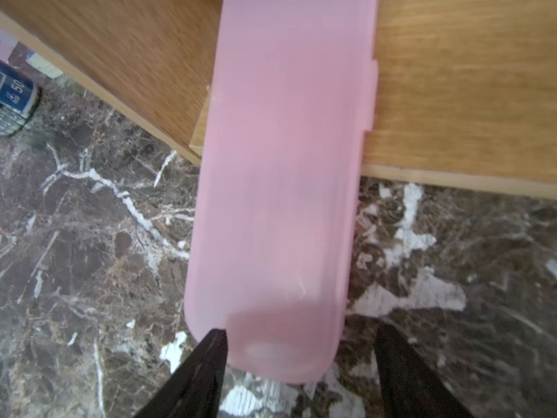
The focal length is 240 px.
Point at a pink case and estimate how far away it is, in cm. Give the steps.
Location: (293, 90)
Edges: (200, 171), (357, 191)
Size in the image = sqrt((357 - 200)^2 + (191 - 171)^2) = 158 px
Real size: about 7.2 cm
Depth = focal length * real size / size in the image = 240 * 7.2 / 158 = 10.9 cm
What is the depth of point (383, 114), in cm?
10.9
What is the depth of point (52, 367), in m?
0.152
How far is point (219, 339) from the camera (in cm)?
9.0
